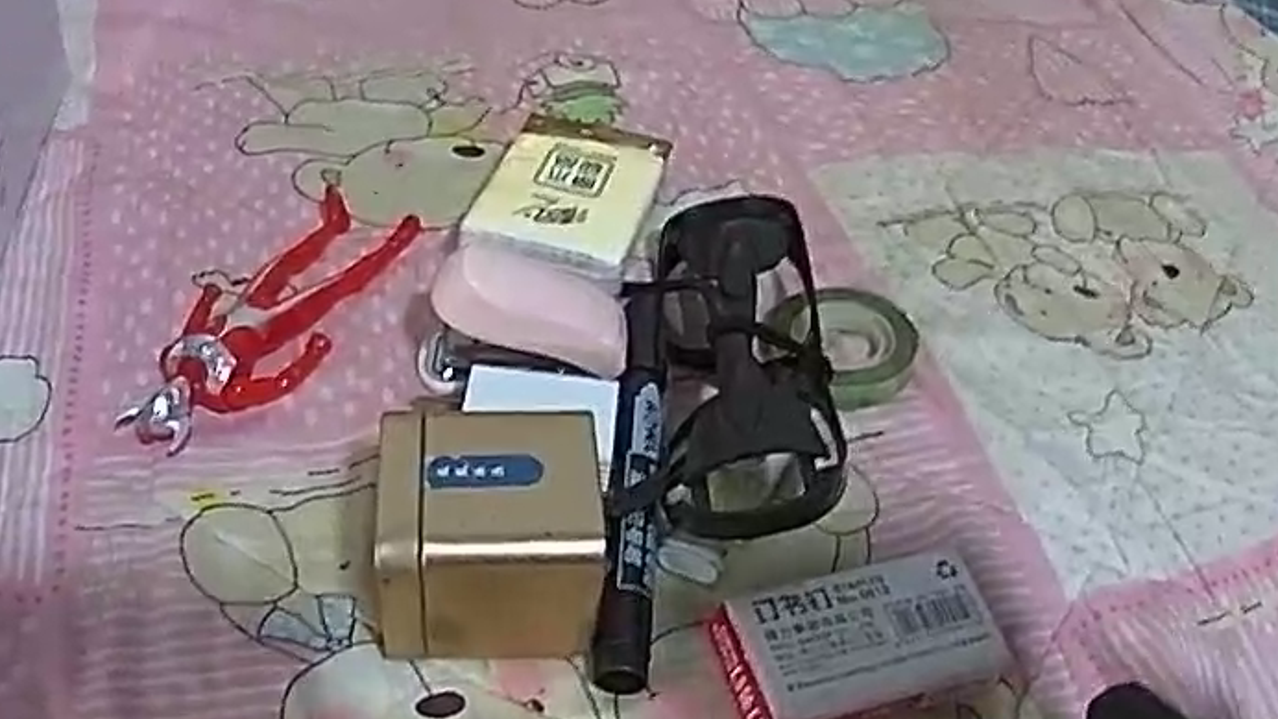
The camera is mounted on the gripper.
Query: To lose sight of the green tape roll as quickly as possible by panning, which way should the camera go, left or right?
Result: left
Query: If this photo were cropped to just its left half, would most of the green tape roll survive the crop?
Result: no
